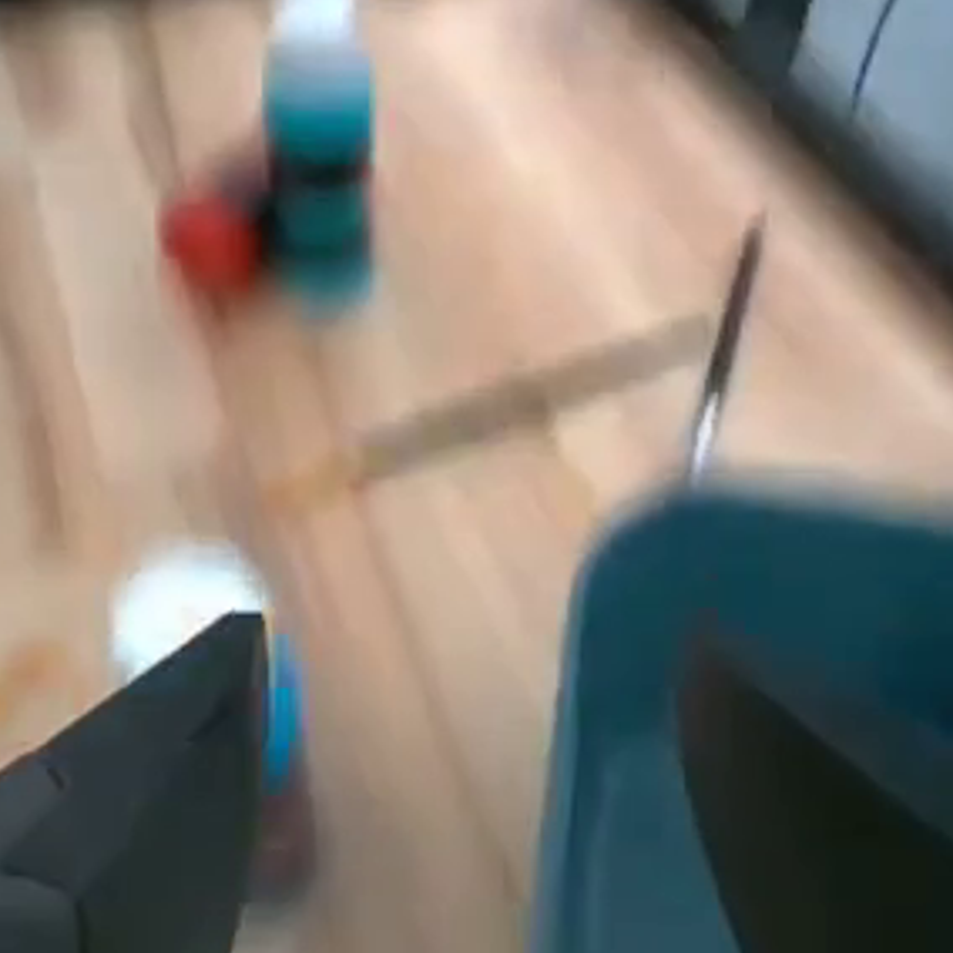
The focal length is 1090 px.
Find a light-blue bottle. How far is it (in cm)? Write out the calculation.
Pixel: (317, 75)
Opposite edges: (266, 135), (370, 135)
Apparent span = 370 − 266 = 104 px
Physical span ≈ 3.2 cm
Depth = focal length × physical span / apparent span = 1090 × 3.2 / 104 = 33.5 cm
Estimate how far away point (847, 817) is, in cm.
7.4
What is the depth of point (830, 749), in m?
0.076
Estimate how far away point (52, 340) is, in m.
0.366
